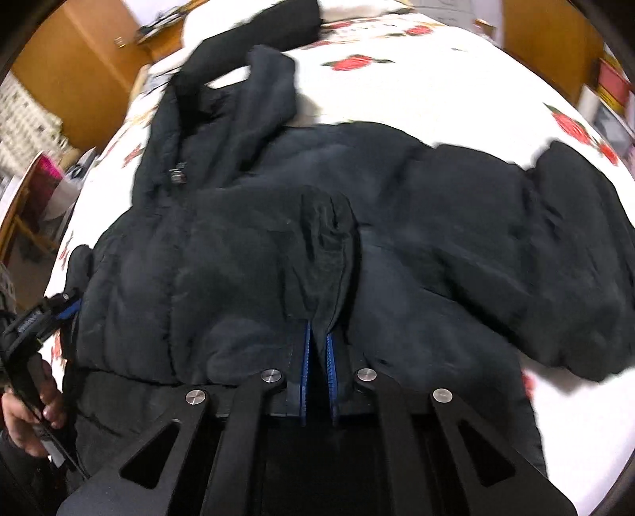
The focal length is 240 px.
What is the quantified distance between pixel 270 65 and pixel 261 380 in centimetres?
26.8

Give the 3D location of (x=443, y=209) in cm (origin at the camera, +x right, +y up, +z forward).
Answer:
(7.1, 3.1, 12.0)

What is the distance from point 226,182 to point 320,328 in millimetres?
147

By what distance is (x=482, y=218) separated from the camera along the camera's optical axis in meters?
0.10

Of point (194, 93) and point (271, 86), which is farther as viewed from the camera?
point (194, 93)

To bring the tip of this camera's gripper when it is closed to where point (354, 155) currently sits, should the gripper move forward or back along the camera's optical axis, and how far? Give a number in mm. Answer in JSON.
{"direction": "forward", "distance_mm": 30}

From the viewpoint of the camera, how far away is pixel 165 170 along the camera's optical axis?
9.33 inches

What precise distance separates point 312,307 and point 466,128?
9.96 inches

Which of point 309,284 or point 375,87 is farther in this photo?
point 375,87

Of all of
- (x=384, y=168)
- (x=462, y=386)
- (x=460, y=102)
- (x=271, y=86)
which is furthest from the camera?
(x=460, y=102)

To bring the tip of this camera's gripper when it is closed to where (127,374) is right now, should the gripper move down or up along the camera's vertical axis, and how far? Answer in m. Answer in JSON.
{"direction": "down", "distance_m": 0.048}

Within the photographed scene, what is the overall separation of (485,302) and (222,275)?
14.0 cm

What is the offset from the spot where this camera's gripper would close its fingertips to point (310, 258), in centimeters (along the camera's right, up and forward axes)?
(-0.4, 4.1, 0.3)

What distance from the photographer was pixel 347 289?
0.12m

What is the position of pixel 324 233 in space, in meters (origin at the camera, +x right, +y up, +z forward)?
(0.005, 0.018, 0.135)

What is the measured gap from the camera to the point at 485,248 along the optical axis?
10.0 centimetres

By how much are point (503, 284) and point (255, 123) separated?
0.22 m

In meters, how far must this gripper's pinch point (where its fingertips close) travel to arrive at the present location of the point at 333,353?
0.04

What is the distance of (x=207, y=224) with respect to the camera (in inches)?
6.21

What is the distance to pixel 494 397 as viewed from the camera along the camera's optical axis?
7.8cm

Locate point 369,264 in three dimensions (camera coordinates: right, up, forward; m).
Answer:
(0.028, 0.001, 0.126)

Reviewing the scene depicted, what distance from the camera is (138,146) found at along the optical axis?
477 millimetres

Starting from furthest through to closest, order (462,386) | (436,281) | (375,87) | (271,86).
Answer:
1. (375,87)
2. (271,86)
3. (436,281)
4. (462,386)

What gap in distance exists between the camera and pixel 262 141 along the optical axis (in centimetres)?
18.5

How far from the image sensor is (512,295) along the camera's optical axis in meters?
0.09

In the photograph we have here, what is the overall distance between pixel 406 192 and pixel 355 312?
0.08 meters

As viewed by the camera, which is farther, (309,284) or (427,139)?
(427,139)
